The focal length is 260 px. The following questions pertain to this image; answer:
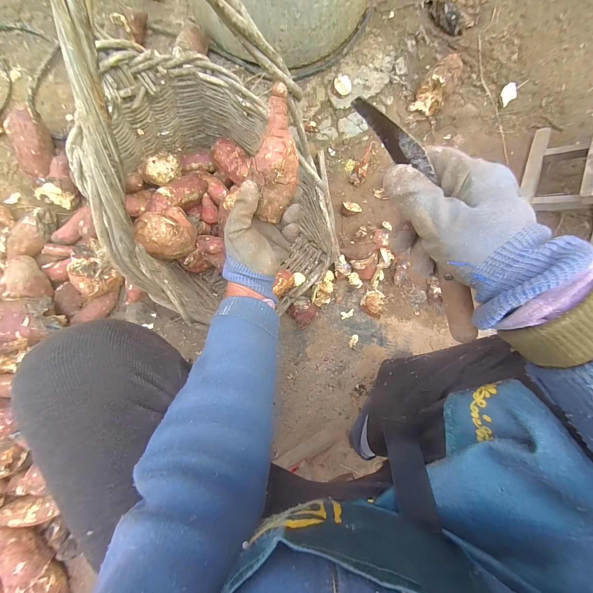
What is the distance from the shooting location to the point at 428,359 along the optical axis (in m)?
0.41

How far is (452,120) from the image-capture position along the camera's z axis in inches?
27.87

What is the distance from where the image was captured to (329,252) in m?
0.57

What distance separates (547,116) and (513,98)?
102mm

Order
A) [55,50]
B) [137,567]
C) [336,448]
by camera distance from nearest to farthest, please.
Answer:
1. [137,567]
2. [336,448]
3. [55,50]

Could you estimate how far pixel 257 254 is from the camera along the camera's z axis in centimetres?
34.2

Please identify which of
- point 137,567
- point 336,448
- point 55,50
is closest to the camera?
point 137,567

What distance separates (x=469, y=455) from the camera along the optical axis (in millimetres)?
220

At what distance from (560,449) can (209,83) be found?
0.62m

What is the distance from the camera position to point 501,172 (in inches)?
6.47

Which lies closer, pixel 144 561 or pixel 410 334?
pixel 144 561

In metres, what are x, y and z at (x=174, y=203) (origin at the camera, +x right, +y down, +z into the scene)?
(-0.246, -0.187, 0.527)

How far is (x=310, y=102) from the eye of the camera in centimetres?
68.7

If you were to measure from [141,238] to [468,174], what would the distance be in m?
0.51

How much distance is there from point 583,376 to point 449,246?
0.11m

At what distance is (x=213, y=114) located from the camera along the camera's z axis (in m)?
0.52

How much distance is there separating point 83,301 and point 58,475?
543 mm

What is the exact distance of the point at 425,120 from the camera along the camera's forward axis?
27.56 inches

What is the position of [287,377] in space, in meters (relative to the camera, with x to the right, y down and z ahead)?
(-0.022, 0.193, 0.627)

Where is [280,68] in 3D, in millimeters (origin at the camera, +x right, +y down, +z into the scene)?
(-17, -246, 283)

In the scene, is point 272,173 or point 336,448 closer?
point 272,173

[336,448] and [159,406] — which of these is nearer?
[159,406]

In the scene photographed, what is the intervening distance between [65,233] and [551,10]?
1359mm
